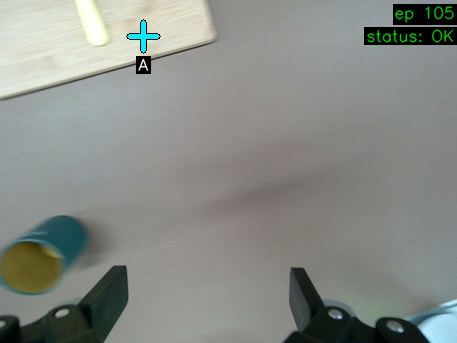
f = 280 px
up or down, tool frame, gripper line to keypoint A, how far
23.0 centimetres up relative to the gripper axis.

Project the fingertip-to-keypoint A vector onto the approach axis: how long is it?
About 26.6 centimetres, forward only.

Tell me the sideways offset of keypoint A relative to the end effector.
Close to 11.3 centimetres to the left.

